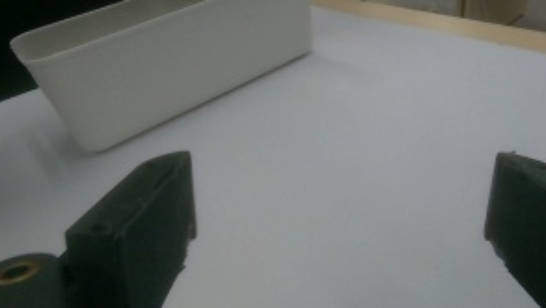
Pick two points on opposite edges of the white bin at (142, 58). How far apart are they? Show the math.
Real size ≈ 25.3 cm
Opposite edges: (47, 96), (308, 13)
Apparent size = √((308 - 47)² + (96 - 13)²) = 274 px
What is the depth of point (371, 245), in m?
0.237
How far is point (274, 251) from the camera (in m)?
0.244
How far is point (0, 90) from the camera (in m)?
0.567
